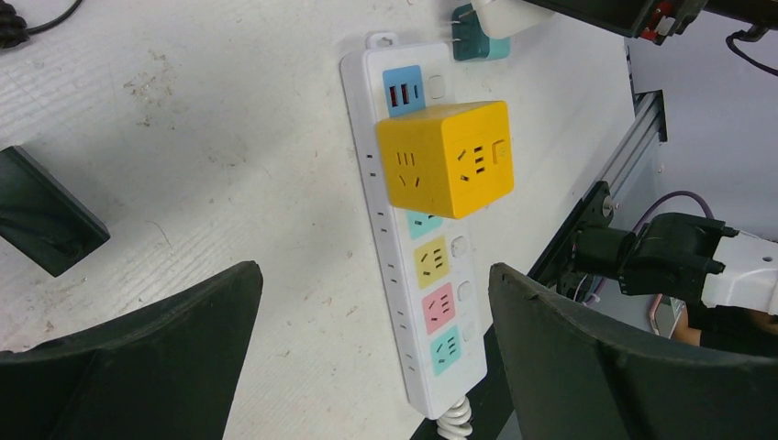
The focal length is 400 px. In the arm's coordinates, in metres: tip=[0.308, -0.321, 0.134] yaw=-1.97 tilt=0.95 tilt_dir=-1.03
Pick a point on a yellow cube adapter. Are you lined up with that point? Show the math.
Yellow cube adapter: pixel (444, 144)
Spot straight below the gripper: (251, 225)
Offset right in the picture ~ 0.074 m
Offset up in the picture ~ 0.049 m
Picture right, in the arm's axes = (cos(yaw), sin(yaw)) = (cos(-1.97), sin(-1.97)) = (-0.389, -0.921)
Picture up, in the arm's axes = (-sin(yaw), cos(yaw)) = (0.921, -0.389)
Move = offset right * picture right + offset up * picture up = 0.074 * (-0.389, -0.921) + 0.049 * (0.921, -0.389) = (0.016, -0.087) m
Goal = tip + move = (0.308, -0.321) + (0.016, -0.087) = (0.324, -0.408) m
Length of the move = sqrt(0.016**2 + (-0.087)**2) = 0.088 m
Lined up (within 0.02 m)? 0.088 >= 0.02, so no
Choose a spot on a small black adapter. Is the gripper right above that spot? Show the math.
Small black adapter: pixel (50, 226)
Spot straight below the gripper: (251, 225)
Offset right in the picture ~ -0.095 m
Offset up in the picture ~ 0.014 m
Picture right, in the arm's axes = (cos(yaw), sin(yaw)) = (cos(-1.97), sin(-1.97)) = (-0.389, -0.921)
Picture up, in the arm's axes = (-sin(yaw), cos(yaw)) = (0.921, -0.389)
Move = offset right * picture right + offset up * picture up = -0.095 * (-0.389, -0.921) + 0.014 * (0.921, -0.389) = (0.050, 0.082) m
Goal = tip + move = (0.308, -0.321) + (0.050, 0.082) = (0.358, -0.239) m
Length of the move = sqrt(0.050**2 + 0.082**2) = 0.096 m
Lined up (within 0.02 m)? 0.096 >= 0.02, so no
